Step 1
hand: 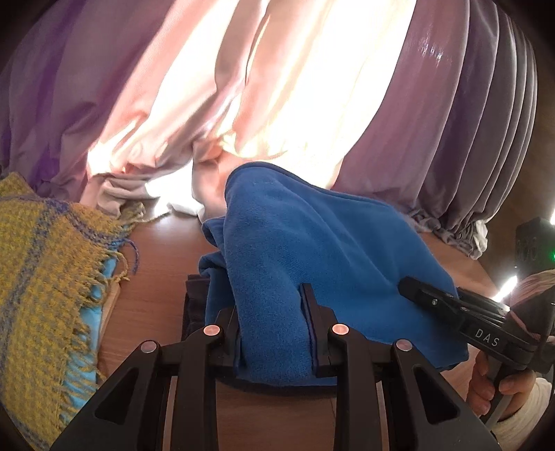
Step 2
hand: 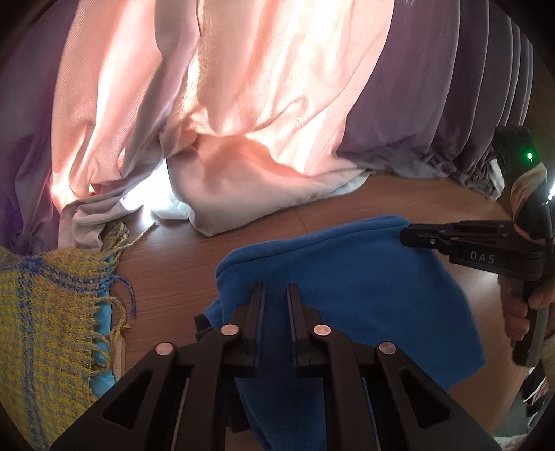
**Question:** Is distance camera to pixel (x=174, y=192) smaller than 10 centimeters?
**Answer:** No

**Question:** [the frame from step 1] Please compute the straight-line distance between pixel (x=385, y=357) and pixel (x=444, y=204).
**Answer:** My estimate is 75.3 centimeters.

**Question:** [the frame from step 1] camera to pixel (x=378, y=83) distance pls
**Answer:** Estimated at 26.2 centimeters.

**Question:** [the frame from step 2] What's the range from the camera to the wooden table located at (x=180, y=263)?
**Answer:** Somewhere near 27.2 centimeters.

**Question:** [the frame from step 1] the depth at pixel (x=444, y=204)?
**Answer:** Roughly 55.9 centimeters.

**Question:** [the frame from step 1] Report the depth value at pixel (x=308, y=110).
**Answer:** 31.4 centimeters from the camera.

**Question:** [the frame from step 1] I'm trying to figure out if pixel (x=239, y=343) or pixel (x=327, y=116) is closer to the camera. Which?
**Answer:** That's pixel (x=239, y=343).

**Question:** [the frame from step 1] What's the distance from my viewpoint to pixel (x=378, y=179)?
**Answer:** 45.9 centimeters.

